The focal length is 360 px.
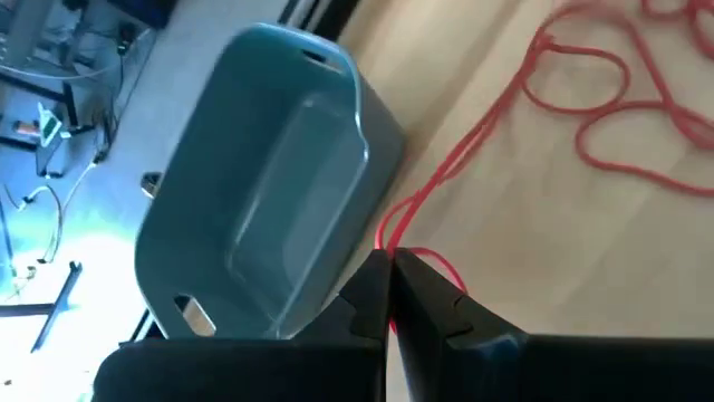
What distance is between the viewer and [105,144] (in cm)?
241.8

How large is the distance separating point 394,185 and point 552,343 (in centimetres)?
15.7

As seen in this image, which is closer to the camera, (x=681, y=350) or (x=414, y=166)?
(x=681, y=350)

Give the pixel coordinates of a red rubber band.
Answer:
[447,168]

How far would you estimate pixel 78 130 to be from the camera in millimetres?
2524

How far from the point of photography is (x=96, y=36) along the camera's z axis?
2.449m

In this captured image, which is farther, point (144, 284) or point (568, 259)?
point (144, 284)

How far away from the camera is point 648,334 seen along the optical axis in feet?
0.411

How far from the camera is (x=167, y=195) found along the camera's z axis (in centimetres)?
20.4

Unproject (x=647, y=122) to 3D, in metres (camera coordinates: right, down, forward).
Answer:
(0.109, -0.031, 0.135)

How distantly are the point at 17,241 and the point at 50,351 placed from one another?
1.208 meters

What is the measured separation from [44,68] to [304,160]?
3.032 meters

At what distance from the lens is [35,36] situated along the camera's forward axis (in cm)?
213.4

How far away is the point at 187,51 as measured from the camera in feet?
6.686

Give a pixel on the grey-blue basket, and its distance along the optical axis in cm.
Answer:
[279,178], 23.1 cm

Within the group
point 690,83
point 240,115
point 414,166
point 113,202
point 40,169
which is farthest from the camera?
point 40,169

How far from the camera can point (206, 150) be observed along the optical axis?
0.206 m

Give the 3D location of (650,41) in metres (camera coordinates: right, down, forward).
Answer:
(0.113, -0.063, 0.138)

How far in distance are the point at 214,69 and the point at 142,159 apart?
2.286 meters
